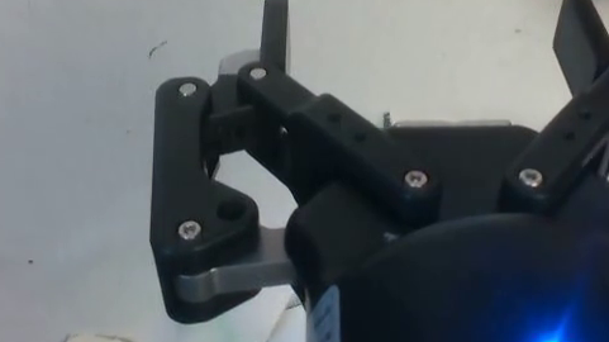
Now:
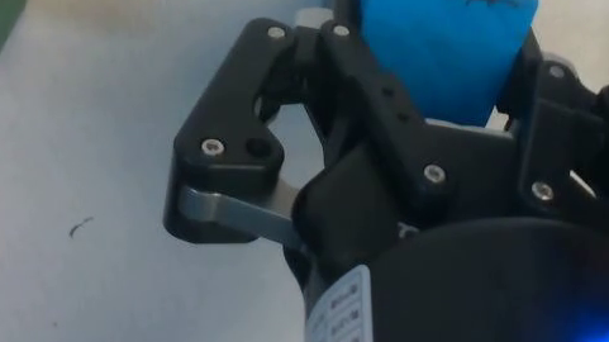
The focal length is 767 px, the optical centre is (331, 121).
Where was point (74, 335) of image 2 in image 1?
[142, 142]
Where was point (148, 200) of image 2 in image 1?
[207, 30]
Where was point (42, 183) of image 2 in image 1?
[136, 12]
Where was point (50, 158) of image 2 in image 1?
out of view
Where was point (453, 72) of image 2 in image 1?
out of view
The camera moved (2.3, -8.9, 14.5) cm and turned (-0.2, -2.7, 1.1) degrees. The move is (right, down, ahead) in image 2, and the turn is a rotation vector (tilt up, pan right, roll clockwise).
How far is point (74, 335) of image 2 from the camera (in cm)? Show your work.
Same point in image 1: (142, 142)
Lens distortion: small
Corrected for the turn = (142, 142) rotated by (0.2, 2.7, -1.1) degrees = (180, 142)
Shift in y = 142 - 335 = -193 px
Pixels from centre = 142 - 121 = 21 px
Depth = (focal length · move down - pixels from centre · move ahead) / shift = (767 · (-8.9) - 21 · 14.5) / (-193) = (-6826.3 - 304.5) / (-193) = -7130.8 / (-193) = 36.9 cm
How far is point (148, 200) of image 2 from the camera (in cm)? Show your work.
Same point in image 1: (207, 30)
Lens distortion: small
Corrected for the turn = (207, 30) rotated by (0.2, 2.7, -1.1) degrees = (242, 30)
Shift in y = 30 - 200 = -170 px
Pixels from centre = 30 - 121 = -91 px
Depth = (focal length · move down - pixels from centre · move ahead) / shift = (767 · (-8.9) - (-91) · 14.5) / (-170) = (-6826.3 - (-1319.5)) / (-170) = -5506.8 / (-170) = 32.4 cm
